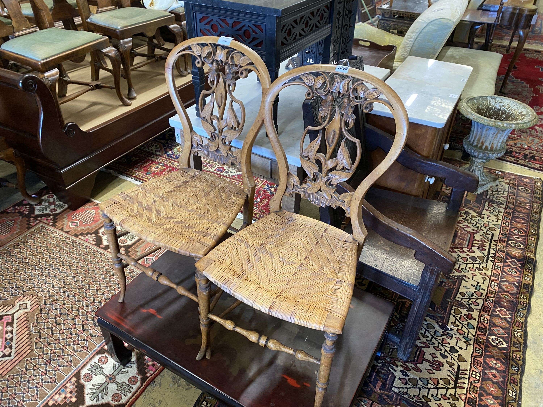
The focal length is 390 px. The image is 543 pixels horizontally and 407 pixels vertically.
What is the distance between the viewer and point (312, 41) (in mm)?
1969

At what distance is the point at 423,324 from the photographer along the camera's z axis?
1.82m

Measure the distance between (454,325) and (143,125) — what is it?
91.9 inches

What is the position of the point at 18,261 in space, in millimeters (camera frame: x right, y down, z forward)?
(-1333, 308, 2064)

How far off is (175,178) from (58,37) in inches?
60.1

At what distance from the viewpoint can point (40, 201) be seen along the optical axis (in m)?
2.47

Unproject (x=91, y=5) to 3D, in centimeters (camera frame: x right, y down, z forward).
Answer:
(-164, -180, 356)

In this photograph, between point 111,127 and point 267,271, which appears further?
point 111,127

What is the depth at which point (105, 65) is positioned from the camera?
3201 millimetres

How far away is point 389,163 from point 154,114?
2144 mm

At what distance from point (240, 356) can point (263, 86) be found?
0.97 metres

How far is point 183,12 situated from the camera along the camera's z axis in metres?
3.41

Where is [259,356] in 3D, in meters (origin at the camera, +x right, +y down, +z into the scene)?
(-0.04, 0.56, 1.42)

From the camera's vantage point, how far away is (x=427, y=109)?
177 centimetres

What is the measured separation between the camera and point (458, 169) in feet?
5.52

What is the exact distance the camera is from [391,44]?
3.51 meters

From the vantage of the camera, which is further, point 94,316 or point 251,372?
point 94,316

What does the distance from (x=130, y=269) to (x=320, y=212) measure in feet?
3.52

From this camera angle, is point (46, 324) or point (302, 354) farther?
point (46, 324)

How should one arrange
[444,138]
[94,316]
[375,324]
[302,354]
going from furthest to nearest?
1. [444,138]
2. [94,316]
3. [375,324]
4. [302,354]

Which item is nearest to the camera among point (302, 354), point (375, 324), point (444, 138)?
point (302, 354)

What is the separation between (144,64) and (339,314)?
3.04 metres

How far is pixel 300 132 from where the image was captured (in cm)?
198
